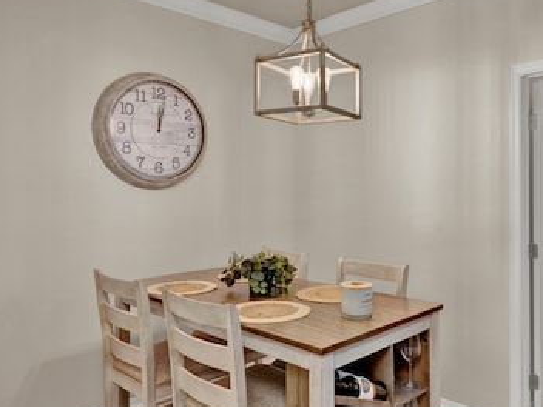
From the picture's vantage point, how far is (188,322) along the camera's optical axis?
5.79ft

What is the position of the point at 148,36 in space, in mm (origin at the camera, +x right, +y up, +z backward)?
(-747, 1047, -3070)

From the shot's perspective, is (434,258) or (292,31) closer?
(434,258)

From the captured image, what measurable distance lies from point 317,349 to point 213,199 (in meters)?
2.04

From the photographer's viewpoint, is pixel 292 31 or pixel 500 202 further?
pixel 292 31

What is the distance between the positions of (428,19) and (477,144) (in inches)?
34.5

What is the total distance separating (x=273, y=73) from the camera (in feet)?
12.4

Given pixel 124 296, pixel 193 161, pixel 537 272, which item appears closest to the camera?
pixel 124 296

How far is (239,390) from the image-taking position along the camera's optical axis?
1591 millimetres

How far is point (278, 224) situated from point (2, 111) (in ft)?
6.33

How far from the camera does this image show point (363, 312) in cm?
178

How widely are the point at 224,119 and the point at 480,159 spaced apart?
5.78 feet

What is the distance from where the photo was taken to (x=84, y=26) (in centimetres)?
284

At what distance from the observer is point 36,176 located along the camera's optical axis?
8.88 feet

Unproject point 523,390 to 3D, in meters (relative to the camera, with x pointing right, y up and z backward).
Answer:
(1.38, -1.02, -2.49)

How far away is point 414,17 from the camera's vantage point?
2950 millimetres

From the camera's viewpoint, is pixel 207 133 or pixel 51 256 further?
pixel 207 133

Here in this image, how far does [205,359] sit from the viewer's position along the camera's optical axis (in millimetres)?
1666

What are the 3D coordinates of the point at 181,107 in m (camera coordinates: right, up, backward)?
(-0.57, 0.63, -3.19)

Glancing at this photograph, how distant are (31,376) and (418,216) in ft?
7.70

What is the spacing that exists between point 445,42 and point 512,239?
126 centimetres

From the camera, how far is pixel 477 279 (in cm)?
269

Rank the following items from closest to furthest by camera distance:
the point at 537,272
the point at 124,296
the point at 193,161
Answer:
the point at 124,296
the point at 537,272
the point at 193,161
